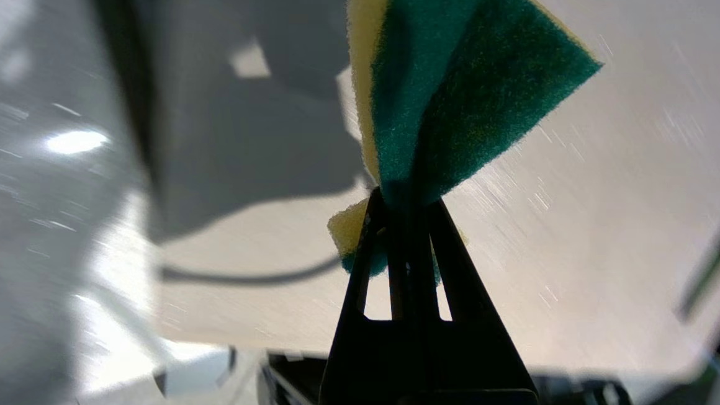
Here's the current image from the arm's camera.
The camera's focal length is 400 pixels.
Can you tell how far the surface at column 40, row 142 is from the camera?
Answer:
26.6 cm
What depth does the camera see the surface at column 73, row 229 at?
Answer:
28.4 cm
What's the camera depth reading for the surface at column 141, row 270?
Answer:
30.9 cm
Say the depth of the surface at column 67, row 49.
Answer:
26.8 cm
I'd like the distance from the camera to the surface at column 104, row 252.
Answer:
29.6 cm
